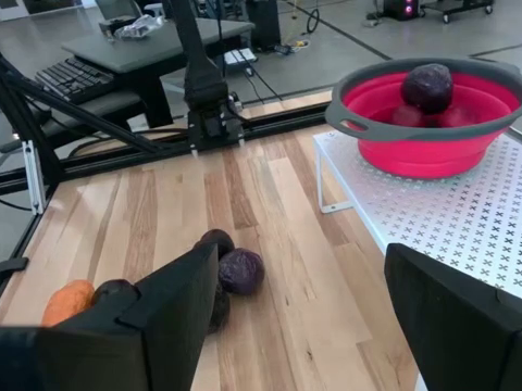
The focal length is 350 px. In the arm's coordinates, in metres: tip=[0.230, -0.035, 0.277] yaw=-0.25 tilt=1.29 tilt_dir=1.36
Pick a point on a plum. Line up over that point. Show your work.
Plum: at (429, 84)
Spot straight below the gripper: below the image
Offset right in the image: about 0.167 m
Offset up in the image: about 0.329 m
Image right, in the arm's axes = (cos(yaw), sin(yaw)) = (cos(-0.25), sin(-0.25)) = (0.969, -0.247)
Image up, in the arm's axes = (-sin(yaw), cos(yaw)) = (0.247, 0.969)
Move = offset right * image right + offset up * image up = 0.167 * (0.969, -0.247) + 0.329 * (0.247, 0.969) = (0.243, 0.278) m
New position = tip + move = (0.230, -0.035) + (0.243, 0.278) = (0.473, 0.243) m
Distance to move = sqrt(0.243^2 + 0.278^2) = 0.369 m
Lined up to begin with (within 0.02 m)? 0.369 >= 0.02, so no
